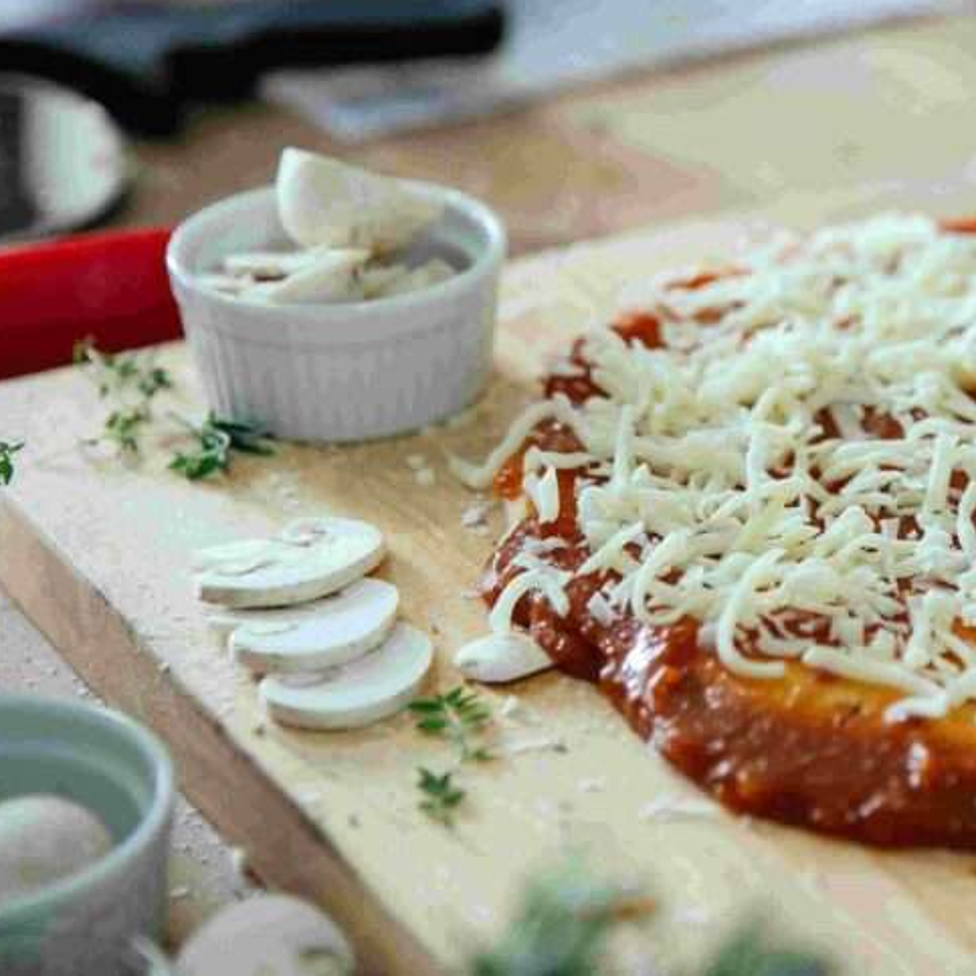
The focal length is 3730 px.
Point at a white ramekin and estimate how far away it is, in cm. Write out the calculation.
Pixel: (338, 340)
Edges: (184, 326), (492, 336)
Apparent size = √((492 - 184)² + (336 - 326)²) = 308 px
Actual size ≈ 7.4 cm
Distance from the camera = focal length × actual size / apparent size = 3730 × 7.4 / 308 = 89.6 cm
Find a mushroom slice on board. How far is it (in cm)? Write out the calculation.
Pixel: (289, 562)
Edges: (199, 582), (384, 542)
Apparent size = √((384 - 199)² + (582 - 542)²) = 189 px
Actual size ≈ 4.3 cm
Distance from the camera = focal length × actual size / apparent size = 3730 × 4.3 / 189 = 84.9 cm
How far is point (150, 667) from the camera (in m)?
0.82
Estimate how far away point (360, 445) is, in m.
0.91
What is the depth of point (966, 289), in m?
0.96
